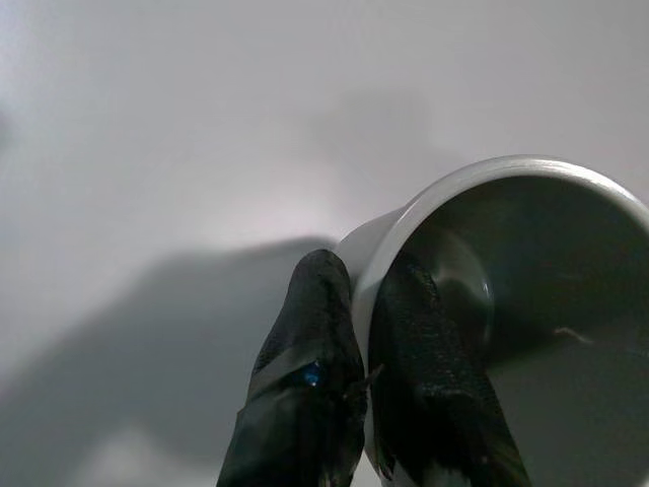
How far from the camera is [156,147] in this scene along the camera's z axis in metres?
0.154

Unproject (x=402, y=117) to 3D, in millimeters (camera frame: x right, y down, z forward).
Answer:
(38, -62, 203)

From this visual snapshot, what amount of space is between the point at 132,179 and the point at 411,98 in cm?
13.8

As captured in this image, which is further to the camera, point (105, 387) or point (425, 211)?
point (105, 387)

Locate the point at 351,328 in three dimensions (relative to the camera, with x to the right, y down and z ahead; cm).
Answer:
(0.4, 1.4, 6.6)

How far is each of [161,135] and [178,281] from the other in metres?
0.056

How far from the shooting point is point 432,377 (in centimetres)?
5.9

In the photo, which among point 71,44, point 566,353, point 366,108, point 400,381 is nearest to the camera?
point 400,381

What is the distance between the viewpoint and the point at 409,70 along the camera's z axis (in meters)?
0.210

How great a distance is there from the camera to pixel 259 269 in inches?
6.38

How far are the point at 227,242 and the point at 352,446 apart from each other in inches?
4.37

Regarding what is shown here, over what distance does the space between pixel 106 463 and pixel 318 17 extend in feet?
0.653

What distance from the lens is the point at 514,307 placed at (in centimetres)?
14.4

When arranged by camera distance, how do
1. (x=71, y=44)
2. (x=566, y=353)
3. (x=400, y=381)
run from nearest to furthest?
1. (x=400, y=381)
2. (x=566, y=353)
3. (x=71, y=44)

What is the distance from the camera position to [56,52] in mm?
145

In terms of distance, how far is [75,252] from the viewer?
0.138 meters

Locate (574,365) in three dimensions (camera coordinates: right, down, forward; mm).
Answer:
(72, 36, 119)

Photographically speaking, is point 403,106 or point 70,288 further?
point 403,106

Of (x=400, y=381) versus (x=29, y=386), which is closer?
(x=400, y=381)

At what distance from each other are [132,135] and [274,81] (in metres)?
0.064

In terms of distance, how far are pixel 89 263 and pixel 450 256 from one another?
0.422 feet

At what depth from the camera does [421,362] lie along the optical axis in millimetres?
61

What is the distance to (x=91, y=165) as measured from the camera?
14.4cm
